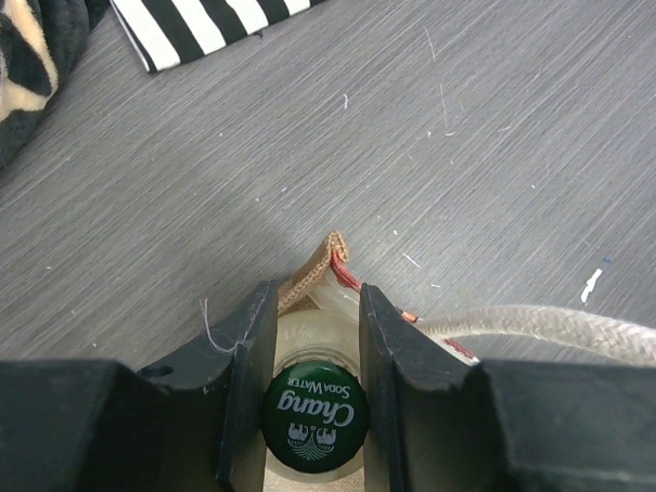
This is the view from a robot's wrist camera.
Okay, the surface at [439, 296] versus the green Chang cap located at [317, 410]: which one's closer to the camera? I'd say the green Chang cap located at [317, 410].
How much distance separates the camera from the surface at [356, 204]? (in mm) It's about 329 mm away.
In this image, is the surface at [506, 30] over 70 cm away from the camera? no
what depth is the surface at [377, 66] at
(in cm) It's about 34.8 cm away.
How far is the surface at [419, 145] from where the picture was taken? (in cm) Somewhere near 34.3 cm.
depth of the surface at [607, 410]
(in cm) Depth: 3.3 cm.
